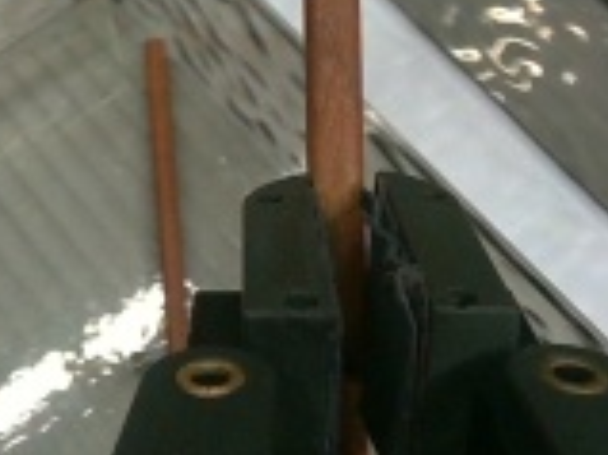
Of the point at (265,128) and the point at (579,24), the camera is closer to the point at (579,24).
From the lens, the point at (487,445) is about 7.9 centimeters away.
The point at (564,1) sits 22.5 centimeters from the camera.
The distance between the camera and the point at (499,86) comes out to 27.7 centimeters.
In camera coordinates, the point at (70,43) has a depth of 29.2 centimeters.
